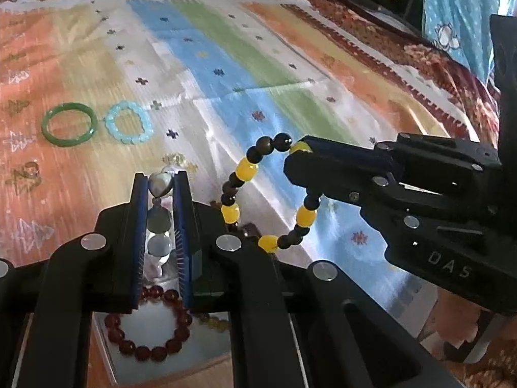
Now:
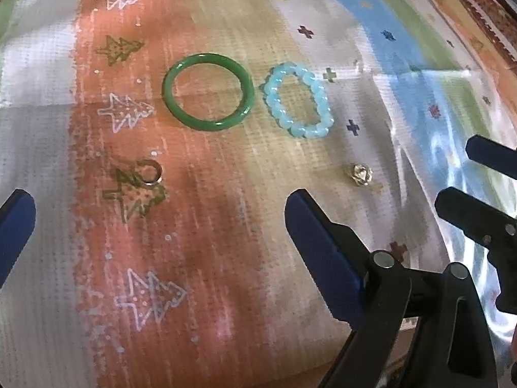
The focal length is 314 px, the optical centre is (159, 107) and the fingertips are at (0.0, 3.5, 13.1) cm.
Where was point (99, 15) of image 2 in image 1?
[4, 87]
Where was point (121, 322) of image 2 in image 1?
[16, 248]
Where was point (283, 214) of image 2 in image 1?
[114, 186]
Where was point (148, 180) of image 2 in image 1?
[31, 174]
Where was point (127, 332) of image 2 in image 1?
[19, 254]
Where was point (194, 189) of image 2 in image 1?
[58, 177]
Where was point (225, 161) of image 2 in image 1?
[78, 161]
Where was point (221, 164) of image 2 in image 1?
[75, 163]
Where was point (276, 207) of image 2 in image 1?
[109, 182]
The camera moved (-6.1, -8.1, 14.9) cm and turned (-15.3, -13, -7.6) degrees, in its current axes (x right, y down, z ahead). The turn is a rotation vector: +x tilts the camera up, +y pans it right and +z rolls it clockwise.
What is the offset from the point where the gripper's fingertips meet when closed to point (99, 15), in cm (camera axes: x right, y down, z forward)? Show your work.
Match in image 1: (4, 87)
Lens distortion: large, but it has little effect on this depth
Without the rotation = (4, 87) rotated by (15.3, 13, 7.6) degrees = (88, -11)
Shift in y = -11 − 15 = -26 px
Pixels from centre = -11 − 107 = -118 px
Depth = (focal length × move down − pixels from centre × move ahead) / shift = (314 × (-8.1) − (-118) × 14.9) / (-26) = (-2543.4 − (-1758.2)) / (-26) = -785.2 / (-26) = 30.2 cm
Right of the camera ≈ -6.0 cm
Down from the camera ≈ -9.2 cm
From the fingertips = (right, down, depth) − fingertips = (-6.0, -9.2, 30.2) − (0.0, 3.5, 13.1) = (-6.0, -12.7, 17.1) cm
Between the fingers? no
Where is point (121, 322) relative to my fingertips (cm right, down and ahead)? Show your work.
Match in image 1: (16, 248)
Lens distortion: too large to triangulate
Estimated depth ≈ 15.0 cm
Right of the camera ≈ -2.2 cm
Down from the camera ≈ 12.5 cm
From the fingertips = (right, down, depth) − fingertips = (-2.2, 12.5, 15.0) − (0.0, 3.5, 13.1) = (-2.2, 9.0, 1.9) cm
Between the fingers? no
